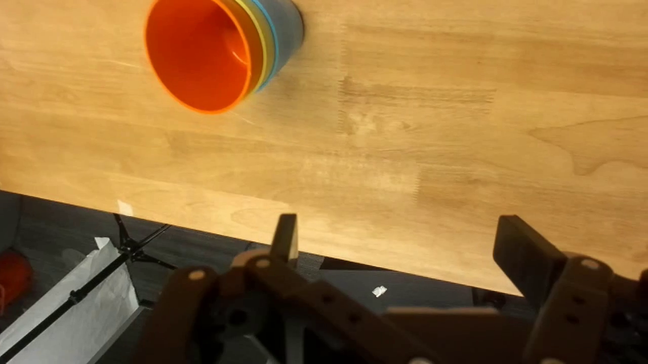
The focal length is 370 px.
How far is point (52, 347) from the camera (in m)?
1.601
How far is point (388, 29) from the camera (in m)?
0.310
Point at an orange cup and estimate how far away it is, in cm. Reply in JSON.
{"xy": [201, 36], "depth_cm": 29.9}
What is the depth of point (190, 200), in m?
0.482
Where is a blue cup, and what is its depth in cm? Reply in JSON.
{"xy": [289, 28], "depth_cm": 29.2}
